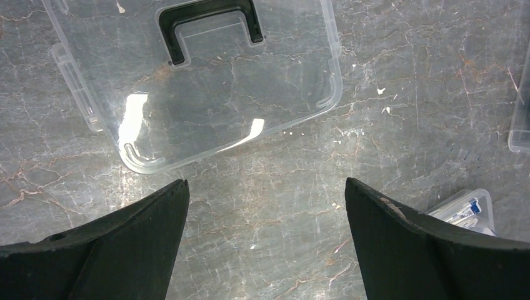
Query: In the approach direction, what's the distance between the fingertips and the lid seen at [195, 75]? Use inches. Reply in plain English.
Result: The gripper's remaining advance to be level with the lid seen at [195, 75] is 5.0in.
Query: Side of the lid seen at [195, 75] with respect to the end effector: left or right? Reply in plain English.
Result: Relative to the end effector, the lid seen at [195, 75] falls on the left.
